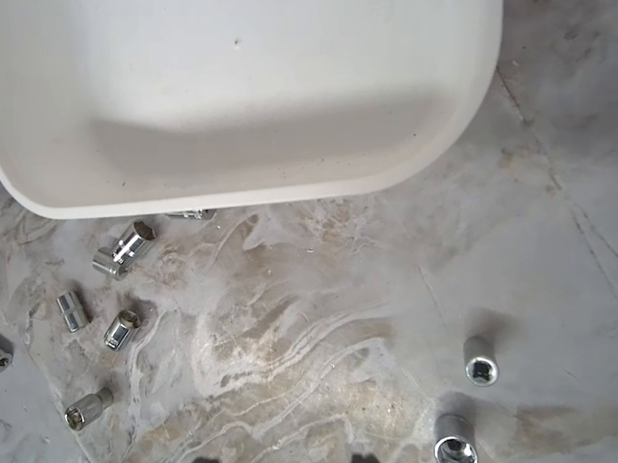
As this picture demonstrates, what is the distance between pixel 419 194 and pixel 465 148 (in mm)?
29

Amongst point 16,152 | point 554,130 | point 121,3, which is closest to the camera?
point 554,130

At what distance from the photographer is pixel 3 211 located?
0.297 meters

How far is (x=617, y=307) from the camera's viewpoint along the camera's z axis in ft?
0.628

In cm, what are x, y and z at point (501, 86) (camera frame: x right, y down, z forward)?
(8.8, -6.2, 19.6)

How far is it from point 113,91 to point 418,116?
0.607 feet

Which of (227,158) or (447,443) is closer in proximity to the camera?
(447,443)

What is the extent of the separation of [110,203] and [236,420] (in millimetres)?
149

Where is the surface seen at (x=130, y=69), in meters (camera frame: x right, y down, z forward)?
(-0.110, -0.092, 0.249)

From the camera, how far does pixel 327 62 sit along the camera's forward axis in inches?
8.45

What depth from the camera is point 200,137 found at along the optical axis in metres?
0.240

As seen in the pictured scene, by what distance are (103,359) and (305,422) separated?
0.151 meters

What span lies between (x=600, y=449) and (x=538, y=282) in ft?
0.260

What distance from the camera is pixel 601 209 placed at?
0.190 m

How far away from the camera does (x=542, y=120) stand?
19.3cm

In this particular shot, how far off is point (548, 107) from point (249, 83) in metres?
0.147

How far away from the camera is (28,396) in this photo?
309mm

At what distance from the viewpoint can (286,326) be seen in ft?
0.786

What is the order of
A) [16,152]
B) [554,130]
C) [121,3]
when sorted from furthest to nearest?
[121,3] → [16,152] → [554,130]

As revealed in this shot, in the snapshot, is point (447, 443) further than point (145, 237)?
No

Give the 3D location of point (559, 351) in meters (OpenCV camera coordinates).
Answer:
(0.118, 0.053, 0.200)

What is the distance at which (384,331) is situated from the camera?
8.79 inches

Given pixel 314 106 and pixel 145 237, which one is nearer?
pixel 314 106
